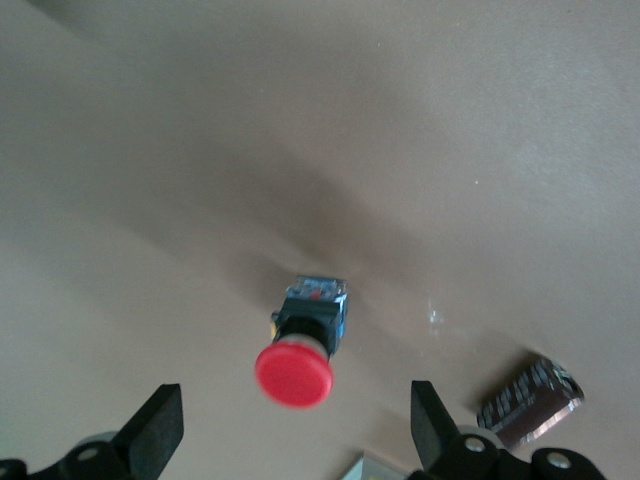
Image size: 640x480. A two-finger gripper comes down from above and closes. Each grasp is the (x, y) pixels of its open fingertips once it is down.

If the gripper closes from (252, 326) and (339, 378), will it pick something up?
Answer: Yes

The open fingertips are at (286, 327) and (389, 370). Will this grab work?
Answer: No

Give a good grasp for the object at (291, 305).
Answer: [[253, 323], [358, 358]]

